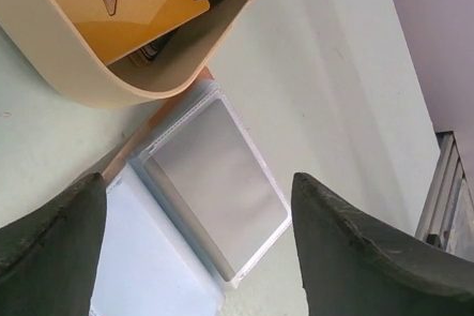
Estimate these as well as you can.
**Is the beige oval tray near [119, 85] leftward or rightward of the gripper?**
Left.

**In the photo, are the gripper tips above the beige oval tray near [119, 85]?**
No.

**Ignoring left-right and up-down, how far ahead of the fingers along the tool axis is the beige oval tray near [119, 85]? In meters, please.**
0.040 metres.

